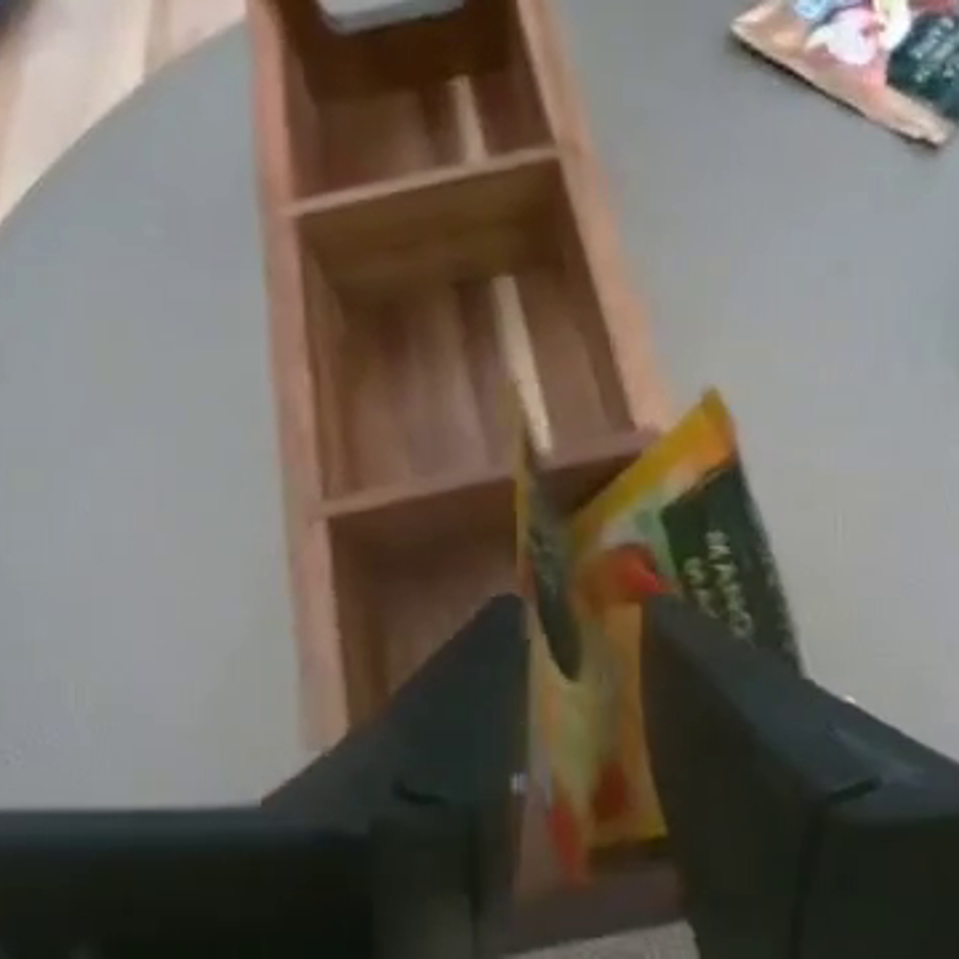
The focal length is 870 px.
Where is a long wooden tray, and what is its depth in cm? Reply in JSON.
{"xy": [363, 347], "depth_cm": 23.0}
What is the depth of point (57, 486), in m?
0.234
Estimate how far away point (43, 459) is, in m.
0.238
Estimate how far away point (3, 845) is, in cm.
3.4
